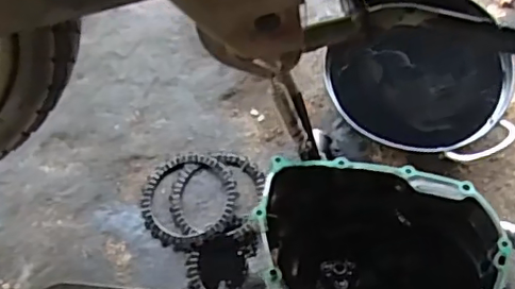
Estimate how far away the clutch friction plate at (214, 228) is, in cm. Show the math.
Edges: (139, 201), (236, 201)
Physical span ≈ 11.4 cm
Apparent span = 236 − 139 = 97 px
Focal length ≈ 620 px
Depth = focal length × physical span / apparent span = 620 × 11.4 / 97 = 72.9 cm
